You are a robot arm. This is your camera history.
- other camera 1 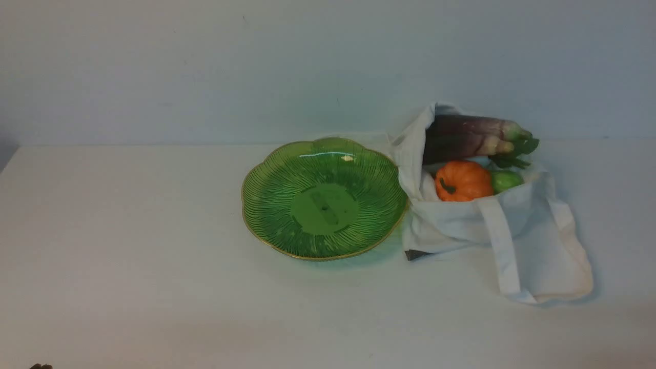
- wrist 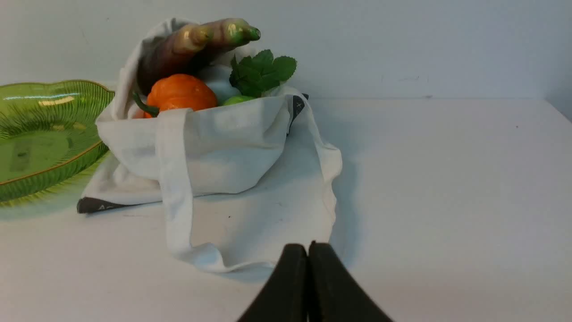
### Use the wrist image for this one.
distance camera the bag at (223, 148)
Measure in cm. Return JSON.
{"answer_cm": 35.3}

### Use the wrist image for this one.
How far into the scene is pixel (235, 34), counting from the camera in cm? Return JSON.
{"answer_cm": 34.5}

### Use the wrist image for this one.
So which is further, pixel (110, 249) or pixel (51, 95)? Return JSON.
{"answer": "pixel (51, 95)"}

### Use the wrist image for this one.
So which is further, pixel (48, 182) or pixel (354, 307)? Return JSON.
{"answer": "pixel (48, 182)"}

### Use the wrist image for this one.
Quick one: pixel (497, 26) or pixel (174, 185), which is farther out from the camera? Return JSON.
{"answer": "pixel (497, 26)"}

